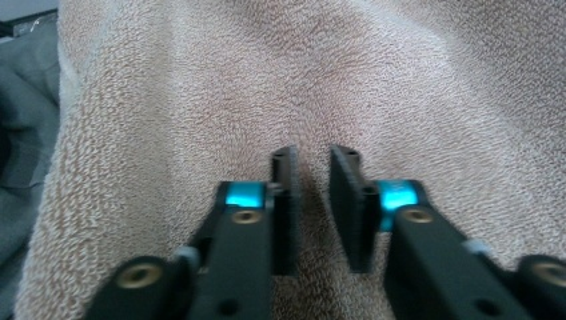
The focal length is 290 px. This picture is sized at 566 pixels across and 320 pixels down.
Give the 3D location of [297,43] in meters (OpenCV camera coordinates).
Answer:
(0.009, -0.070, 0.174)

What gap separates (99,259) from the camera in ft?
0.280

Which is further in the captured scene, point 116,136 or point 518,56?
point 518,56

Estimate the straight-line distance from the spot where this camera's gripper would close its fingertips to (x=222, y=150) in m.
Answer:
0.049

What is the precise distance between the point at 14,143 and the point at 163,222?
0.183m

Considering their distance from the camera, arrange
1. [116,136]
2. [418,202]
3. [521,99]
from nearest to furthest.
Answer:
[418,202], [116,136], [521,99]

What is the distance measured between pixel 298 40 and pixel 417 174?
0.336 ft

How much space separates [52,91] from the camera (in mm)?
245

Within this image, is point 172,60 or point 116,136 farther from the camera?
point 172,60

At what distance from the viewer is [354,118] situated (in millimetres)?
155

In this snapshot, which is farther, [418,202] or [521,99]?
[521,99]

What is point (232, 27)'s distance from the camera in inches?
6.95

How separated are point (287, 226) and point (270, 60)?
0.393 feet

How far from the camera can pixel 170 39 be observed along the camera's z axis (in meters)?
0.167

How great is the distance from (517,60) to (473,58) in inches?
0.84

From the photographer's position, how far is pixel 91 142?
0.100 meters

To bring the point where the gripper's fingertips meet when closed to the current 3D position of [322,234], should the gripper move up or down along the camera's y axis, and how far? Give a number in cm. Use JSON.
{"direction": "down", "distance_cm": 2.4}

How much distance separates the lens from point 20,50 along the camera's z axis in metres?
0.262

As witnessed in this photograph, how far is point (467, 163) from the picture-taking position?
0.447 ft

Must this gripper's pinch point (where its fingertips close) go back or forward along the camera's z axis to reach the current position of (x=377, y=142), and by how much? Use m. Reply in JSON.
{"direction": "forward", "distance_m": 0.034}

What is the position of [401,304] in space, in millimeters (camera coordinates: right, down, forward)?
(27, 33, 66)

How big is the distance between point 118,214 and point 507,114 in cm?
18.9

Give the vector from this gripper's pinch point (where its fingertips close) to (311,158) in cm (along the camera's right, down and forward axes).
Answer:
(0.5, -0.7, 2.8)

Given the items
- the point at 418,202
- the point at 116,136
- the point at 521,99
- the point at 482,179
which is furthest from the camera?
the point at 521,99

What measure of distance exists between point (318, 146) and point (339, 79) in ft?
0.155

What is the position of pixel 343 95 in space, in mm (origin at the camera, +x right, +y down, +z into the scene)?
(34, -36, 163)

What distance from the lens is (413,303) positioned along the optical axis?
0.060m
